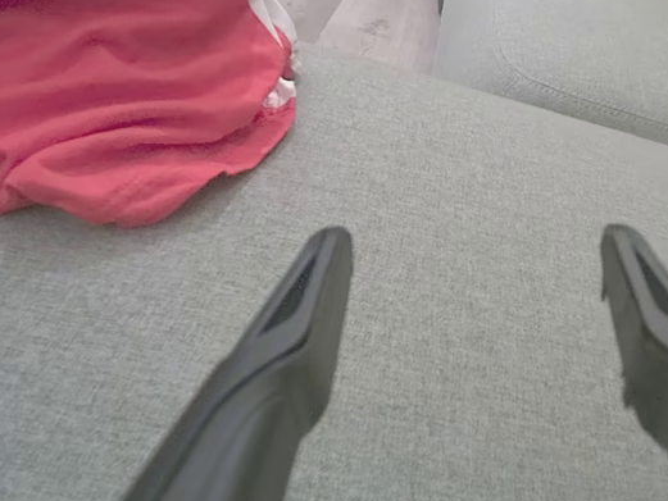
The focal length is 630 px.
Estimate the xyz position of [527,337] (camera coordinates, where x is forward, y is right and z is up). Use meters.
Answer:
(0.228, 0.072, -0.033)

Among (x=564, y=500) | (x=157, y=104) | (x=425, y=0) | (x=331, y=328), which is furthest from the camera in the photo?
(x=425, y=0)

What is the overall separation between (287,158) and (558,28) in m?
0.51

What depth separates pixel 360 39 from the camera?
146.6 cm

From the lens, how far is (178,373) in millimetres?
200

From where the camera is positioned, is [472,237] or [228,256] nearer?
[228,256]

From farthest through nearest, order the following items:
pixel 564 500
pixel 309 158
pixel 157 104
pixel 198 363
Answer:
1. pixel 309 158
2. pixel 157 104
3. pixel 198 363
4. pixel 564 500

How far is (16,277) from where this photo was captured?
0.22m

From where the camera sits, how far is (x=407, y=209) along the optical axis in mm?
276

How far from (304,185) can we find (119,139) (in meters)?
0.07

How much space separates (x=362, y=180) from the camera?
288 mm

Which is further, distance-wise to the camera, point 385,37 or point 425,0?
point 425,0

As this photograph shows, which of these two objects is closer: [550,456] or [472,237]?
[550,456]

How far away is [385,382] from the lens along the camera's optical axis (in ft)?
0.68

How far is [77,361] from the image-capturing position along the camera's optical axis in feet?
0.65

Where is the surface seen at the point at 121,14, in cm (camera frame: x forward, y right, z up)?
(25.0, -7.9, 8.9)

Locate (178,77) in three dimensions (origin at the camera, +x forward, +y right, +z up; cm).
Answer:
(26.3, -6.0, 6.9)

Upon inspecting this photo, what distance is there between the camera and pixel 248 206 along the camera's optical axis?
0.26 metres

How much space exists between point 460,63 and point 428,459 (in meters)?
0.62

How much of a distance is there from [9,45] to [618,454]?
0.829 feet

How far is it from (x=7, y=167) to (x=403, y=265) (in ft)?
0.45

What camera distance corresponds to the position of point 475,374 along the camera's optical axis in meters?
0.21

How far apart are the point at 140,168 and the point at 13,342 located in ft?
0.23
